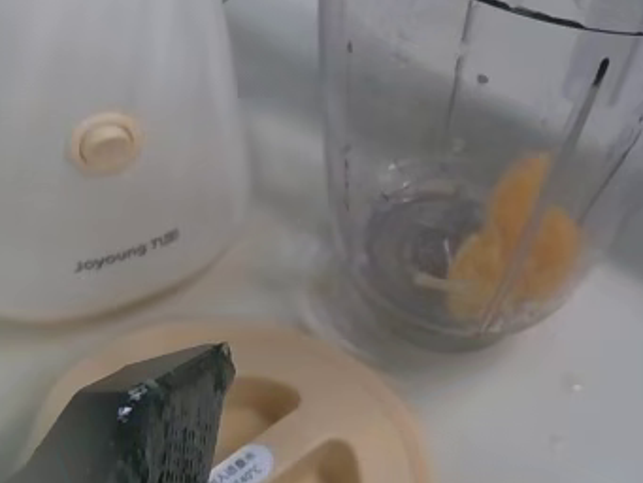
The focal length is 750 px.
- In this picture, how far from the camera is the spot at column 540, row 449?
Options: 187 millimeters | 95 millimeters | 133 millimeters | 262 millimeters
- 262 millimeters
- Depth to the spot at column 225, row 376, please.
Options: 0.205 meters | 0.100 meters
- 0.100 meters
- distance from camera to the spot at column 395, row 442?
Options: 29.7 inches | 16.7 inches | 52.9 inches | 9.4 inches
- 9.4 inches
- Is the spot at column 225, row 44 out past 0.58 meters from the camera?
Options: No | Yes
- No
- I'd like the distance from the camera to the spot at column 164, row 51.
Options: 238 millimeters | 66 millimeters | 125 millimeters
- 238 millimeters
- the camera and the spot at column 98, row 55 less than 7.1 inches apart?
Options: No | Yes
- No
